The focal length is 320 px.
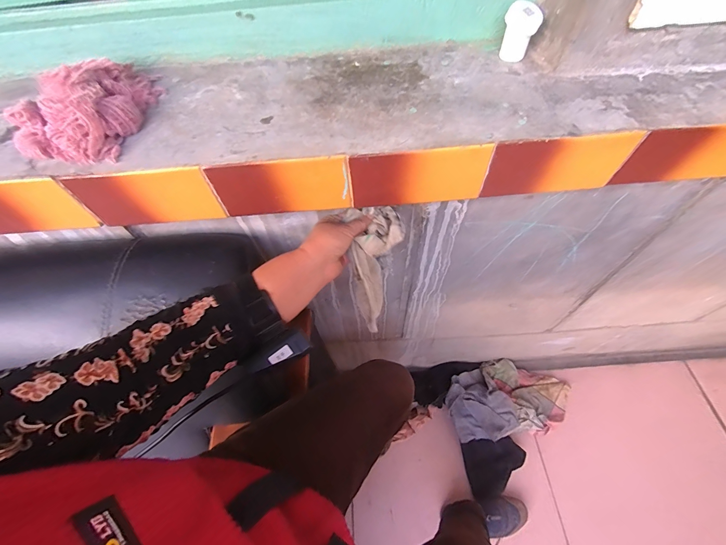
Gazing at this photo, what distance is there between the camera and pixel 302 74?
40.6 centimetres

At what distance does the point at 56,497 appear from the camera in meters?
0.182

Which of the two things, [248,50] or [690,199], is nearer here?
[248,50]

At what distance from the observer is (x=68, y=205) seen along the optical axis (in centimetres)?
36.1

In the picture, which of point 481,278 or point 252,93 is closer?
point 252,93

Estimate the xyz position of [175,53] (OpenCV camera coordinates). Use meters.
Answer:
(-0.248, -0.290, 0.420)

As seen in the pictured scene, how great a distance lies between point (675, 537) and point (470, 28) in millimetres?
1556

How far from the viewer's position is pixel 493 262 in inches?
24.36

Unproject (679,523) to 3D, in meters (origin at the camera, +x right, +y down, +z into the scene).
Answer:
(1.025, 0.815, 1.027)

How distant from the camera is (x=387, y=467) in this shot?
3.418 feet

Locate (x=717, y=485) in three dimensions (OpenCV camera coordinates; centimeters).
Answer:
(117.8, 70.7, 105.2)

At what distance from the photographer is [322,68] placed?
408 millimetres

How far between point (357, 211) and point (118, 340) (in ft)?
0.989

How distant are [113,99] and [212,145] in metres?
0.128

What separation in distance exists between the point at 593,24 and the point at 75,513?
589 mm

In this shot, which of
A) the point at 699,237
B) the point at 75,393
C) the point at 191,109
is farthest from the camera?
the point at 699,237

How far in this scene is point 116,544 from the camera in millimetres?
182

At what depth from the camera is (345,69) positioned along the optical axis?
40.6 centimetres

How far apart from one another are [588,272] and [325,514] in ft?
2.222

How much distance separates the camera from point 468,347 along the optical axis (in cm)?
103.3

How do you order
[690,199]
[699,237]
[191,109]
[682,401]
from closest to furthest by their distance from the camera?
1. [191,109]
2. [690,199]
3. [699,237]
4. [682,401]

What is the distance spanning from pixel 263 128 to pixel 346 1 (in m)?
0.189

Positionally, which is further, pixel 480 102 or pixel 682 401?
pixel 682 401
